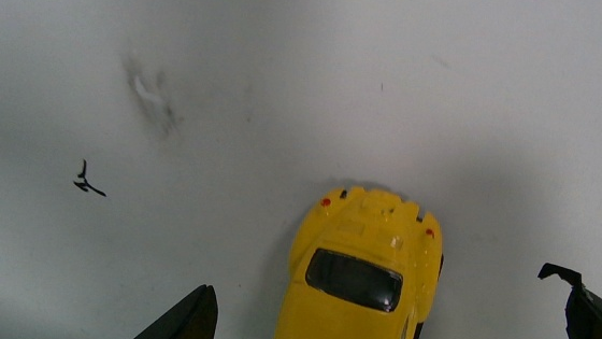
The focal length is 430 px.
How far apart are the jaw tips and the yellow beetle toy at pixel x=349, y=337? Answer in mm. 21 millimeters
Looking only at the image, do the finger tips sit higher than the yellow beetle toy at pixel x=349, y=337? yes
